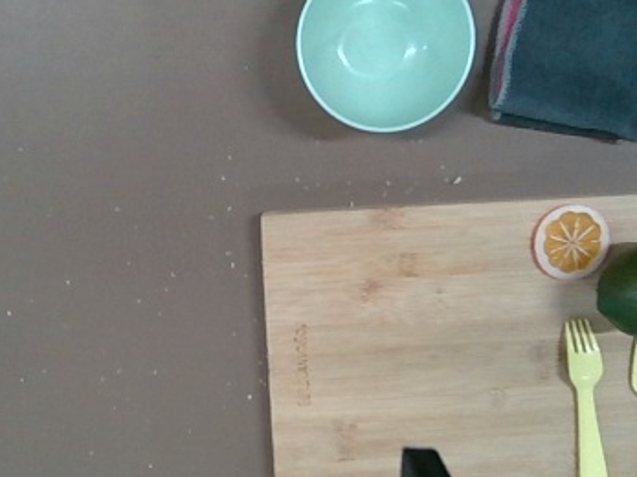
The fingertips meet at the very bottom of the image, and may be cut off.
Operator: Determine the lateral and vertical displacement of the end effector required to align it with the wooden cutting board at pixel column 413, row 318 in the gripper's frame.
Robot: right: 14.4 centimetres and down: 7.0 centimetres
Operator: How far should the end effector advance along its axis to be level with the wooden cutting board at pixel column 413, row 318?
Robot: 37.6 centimetres
